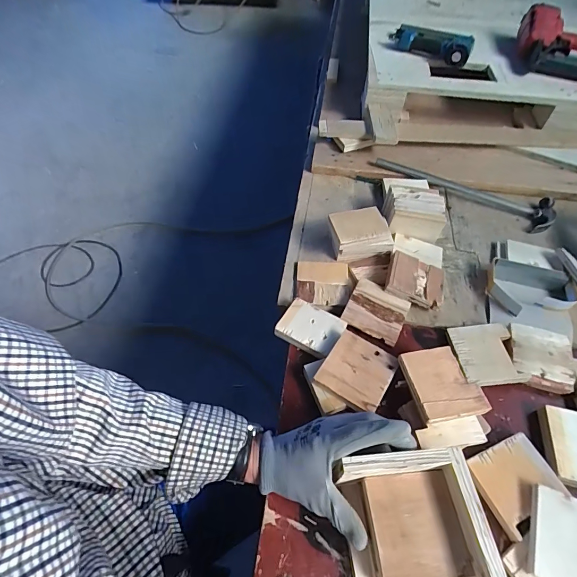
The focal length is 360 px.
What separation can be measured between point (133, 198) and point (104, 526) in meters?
1.43

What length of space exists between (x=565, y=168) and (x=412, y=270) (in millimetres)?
478

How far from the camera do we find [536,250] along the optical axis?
62.8cm

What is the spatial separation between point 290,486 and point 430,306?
337 millimetres

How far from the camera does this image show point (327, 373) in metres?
0.47

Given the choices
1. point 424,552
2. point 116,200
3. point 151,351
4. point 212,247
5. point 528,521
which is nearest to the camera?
point 424,552

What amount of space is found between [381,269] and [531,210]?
1.135 ft

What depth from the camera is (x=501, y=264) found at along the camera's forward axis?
603 mm

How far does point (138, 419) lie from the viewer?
0.36m

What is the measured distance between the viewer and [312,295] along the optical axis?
578 millimetres

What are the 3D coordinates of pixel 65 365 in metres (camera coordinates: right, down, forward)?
(-0.205, 0.070, 0.326)

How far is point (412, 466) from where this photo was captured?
360mm

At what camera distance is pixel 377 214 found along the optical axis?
61.4 centimetres

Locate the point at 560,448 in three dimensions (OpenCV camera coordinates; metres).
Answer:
(0.334, 0.196, 0.437)

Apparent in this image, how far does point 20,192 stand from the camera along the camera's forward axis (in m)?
1.64

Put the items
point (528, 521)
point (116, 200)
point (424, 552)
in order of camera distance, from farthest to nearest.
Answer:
point (116, 200)
point (528, 521)
point (424, 552)

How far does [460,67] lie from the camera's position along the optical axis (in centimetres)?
81.5

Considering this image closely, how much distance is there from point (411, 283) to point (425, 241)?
137 millimetres

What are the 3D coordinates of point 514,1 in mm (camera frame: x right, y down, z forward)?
(733, -930, 1152)

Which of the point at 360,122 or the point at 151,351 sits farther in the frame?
the point at 151,351

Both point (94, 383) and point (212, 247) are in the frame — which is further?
point (212, 247)

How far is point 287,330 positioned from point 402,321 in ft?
0.59

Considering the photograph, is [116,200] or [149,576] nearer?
[149,576]
